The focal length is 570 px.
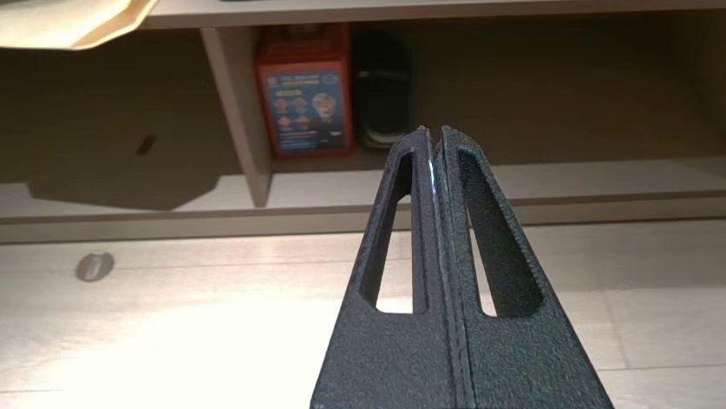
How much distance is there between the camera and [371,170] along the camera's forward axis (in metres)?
0.920

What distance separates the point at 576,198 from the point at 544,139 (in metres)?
0.126

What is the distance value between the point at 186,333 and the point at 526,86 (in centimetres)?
71.6

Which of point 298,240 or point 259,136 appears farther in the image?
point 298,240

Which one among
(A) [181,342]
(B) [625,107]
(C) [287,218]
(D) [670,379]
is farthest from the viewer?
(B) [625,107]

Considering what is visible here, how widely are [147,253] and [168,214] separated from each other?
0.279 ft

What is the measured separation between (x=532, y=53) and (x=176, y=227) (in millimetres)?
733

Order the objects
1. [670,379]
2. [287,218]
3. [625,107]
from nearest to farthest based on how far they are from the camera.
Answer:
[670,379], [287,218], [625,107]

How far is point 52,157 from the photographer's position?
98.7 centimetres

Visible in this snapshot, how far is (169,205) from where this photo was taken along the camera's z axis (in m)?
0.911

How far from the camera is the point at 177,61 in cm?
113.5

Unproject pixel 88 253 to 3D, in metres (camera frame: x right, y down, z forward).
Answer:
(-0.448, 0.078, 0.950)

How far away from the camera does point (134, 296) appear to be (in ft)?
2.941

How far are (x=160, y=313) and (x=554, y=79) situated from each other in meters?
0.792

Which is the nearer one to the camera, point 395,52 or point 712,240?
point 712,240

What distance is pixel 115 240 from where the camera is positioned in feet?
3.154

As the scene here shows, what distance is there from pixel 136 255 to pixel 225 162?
0.207m

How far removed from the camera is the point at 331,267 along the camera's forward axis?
0.909 metres

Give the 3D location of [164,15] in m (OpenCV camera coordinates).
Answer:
(-0.222, -0.213, 0.632)

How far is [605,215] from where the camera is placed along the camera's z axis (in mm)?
910

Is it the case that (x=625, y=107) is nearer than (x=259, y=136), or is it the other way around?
(x=259, y=136)

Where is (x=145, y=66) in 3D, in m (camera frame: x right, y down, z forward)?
(-0.432, -0.276, 1.128)

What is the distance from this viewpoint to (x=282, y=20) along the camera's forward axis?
635mm
